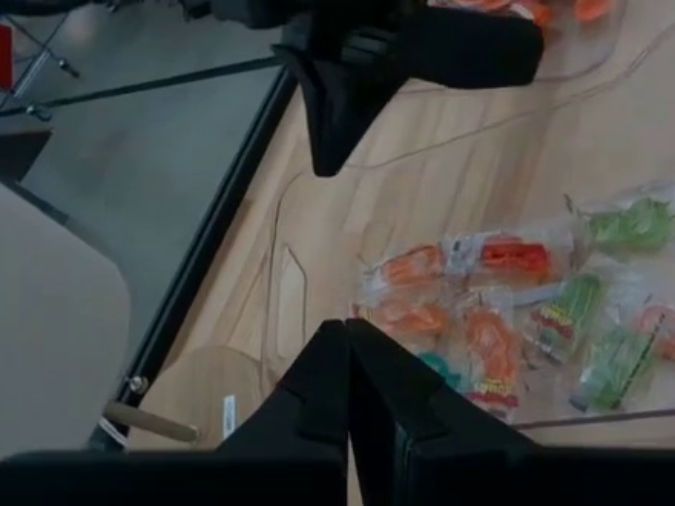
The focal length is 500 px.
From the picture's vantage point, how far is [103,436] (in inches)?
15.74

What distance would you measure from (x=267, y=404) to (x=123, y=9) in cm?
437.3

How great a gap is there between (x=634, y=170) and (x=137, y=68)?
321.2 cm

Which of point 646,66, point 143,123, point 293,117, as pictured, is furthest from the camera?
point 143,123

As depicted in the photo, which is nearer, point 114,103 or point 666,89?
point 666,89

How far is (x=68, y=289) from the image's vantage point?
0.211 meters

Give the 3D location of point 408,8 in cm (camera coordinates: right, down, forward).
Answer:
(3.4, -11.8, 24.4)

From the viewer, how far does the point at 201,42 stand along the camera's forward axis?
2706 millimetres

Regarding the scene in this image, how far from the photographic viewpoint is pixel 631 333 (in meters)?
0.285

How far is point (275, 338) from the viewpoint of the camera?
39.9 centimetres

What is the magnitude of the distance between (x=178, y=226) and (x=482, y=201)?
5.842 feet

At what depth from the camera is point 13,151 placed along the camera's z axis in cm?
325.2

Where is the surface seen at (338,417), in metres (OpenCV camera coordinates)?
(0.000, 0.021, 0.065)

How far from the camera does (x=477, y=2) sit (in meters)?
0.434

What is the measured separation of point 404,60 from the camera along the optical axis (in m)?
0.214

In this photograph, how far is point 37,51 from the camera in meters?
3.533

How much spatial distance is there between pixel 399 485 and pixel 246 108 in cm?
223.5

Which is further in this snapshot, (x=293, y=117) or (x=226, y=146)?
(x=226, y=146)

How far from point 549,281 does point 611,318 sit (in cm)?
4.0

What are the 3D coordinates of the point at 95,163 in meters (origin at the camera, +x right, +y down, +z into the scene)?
(-1.335, -0.496, 2.628)

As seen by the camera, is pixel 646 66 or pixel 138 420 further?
pixel 646 66

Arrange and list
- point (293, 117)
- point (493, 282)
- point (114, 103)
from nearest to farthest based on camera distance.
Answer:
point (493, 282)
point (293, 117)
point (114, 103)

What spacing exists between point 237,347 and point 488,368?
20.4 centimetres
